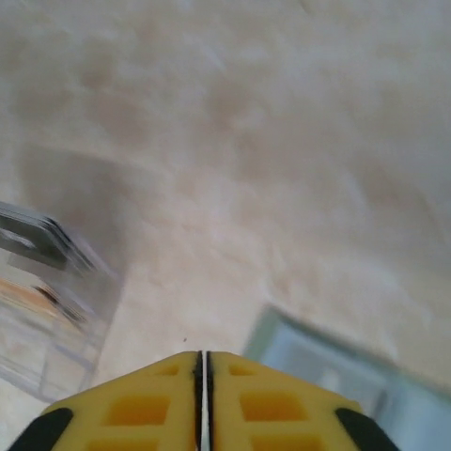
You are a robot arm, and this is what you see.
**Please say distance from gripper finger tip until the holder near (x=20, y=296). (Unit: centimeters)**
17.8

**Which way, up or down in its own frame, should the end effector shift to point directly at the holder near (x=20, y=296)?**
down

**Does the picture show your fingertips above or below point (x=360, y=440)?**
above

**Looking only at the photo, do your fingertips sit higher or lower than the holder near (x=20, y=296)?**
lower

